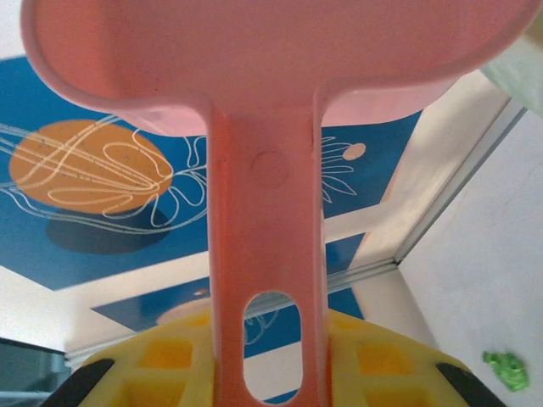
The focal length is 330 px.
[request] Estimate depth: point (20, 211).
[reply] 391mm
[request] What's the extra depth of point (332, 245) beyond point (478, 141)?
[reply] 233mm
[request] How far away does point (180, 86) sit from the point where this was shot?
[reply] 114mm
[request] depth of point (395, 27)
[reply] 109mm
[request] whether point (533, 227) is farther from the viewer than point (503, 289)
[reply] no
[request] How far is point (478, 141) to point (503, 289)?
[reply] 253mm
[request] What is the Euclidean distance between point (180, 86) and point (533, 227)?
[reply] 542mm
